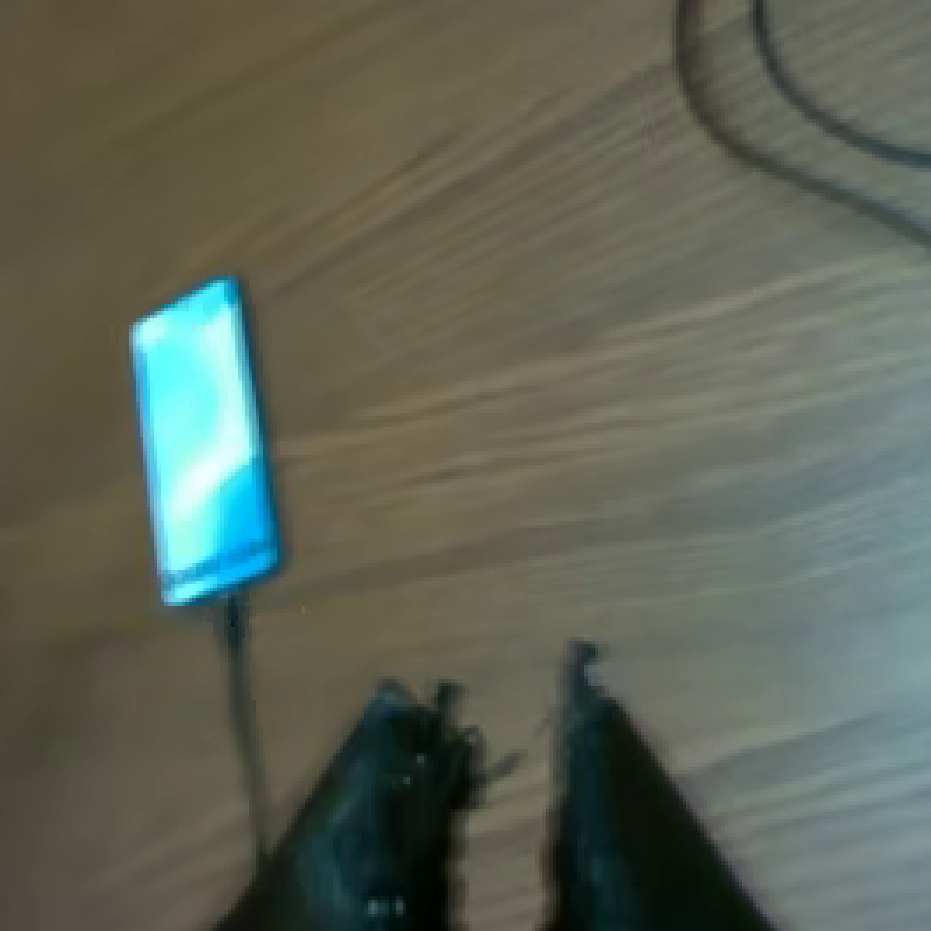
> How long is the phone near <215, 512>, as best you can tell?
6.2 inches
